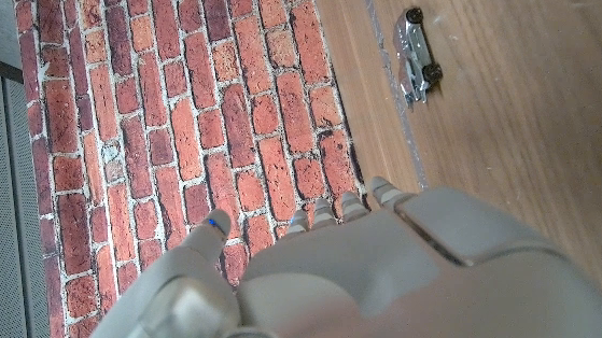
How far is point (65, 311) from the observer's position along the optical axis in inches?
21.25

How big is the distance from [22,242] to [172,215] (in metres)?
1.182

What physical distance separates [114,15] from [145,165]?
1.278 feet

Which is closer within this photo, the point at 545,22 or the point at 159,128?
the point at 545,22

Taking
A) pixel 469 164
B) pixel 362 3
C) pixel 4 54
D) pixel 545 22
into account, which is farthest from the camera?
pixel 4 54

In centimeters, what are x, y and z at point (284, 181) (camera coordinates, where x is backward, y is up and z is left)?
(-54.4, -2.6, 3.9)

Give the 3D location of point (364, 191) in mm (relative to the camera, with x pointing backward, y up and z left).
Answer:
(-530, -44, -136)

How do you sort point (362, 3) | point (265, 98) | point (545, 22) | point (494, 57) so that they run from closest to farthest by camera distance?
point (545, 22) → point (494, 57) → point (362, 3) → point (265, 98)

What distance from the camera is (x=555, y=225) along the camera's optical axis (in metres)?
0.130

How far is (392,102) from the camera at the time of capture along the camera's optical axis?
0.287 meters

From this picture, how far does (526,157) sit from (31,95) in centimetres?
96.9

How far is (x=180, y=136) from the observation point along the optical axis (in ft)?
1.871

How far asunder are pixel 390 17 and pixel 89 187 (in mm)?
748

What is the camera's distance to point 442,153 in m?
0.213

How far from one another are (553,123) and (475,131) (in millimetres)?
49

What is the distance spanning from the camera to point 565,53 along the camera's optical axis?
10.8 cm

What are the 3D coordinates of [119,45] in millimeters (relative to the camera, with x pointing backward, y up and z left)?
(-603, 300, 483)

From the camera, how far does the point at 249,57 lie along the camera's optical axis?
0.573 m

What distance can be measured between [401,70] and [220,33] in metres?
0.525

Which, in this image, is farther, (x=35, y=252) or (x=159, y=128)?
(x=35, y=252)

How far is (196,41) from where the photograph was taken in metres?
0.587

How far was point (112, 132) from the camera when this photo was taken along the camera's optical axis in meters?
0.586

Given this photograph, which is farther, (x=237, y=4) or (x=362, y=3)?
(x=237, y=4)
